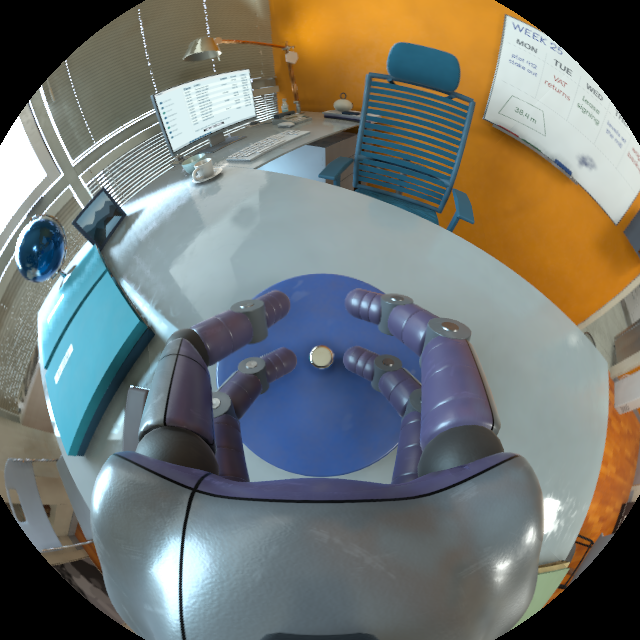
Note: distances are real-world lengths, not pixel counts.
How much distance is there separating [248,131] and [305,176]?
45.2 centimetres

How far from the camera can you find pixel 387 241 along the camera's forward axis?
38.1 cm

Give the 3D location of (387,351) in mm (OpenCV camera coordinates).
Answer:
(61, 29, 192)

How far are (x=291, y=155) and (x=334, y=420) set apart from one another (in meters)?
1.388

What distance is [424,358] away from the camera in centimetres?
7.9

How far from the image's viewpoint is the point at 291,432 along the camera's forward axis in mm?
161

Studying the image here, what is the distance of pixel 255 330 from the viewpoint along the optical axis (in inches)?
4.46

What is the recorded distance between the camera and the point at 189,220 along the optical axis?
44.0cm

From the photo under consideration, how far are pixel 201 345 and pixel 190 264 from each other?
1.202 feet

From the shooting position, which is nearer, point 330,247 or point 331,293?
point 331,293

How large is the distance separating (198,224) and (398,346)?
49.5 cm

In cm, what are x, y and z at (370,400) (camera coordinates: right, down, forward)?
(4.2, 6.7, 17.2)

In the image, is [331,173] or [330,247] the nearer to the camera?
[330,247]

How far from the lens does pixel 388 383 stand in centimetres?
12.5

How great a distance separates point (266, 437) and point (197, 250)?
1.270ft

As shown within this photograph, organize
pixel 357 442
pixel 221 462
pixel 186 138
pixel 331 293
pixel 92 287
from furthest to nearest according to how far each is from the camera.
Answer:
1. pixel 186 138
2. pixel 92 287
3. pixel 331 293
4. pixel 357 442
5. pixel 221 462

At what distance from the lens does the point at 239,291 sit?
333mm

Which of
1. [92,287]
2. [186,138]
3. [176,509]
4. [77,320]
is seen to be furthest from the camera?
[186,138]

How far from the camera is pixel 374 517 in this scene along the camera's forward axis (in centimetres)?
2.0

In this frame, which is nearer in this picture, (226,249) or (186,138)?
(226,249)

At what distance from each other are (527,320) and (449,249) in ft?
0.731

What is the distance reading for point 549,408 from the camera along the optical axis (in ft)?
0.712

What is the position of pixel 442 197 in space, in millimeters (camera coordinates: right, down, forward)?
(553, -553, 777)
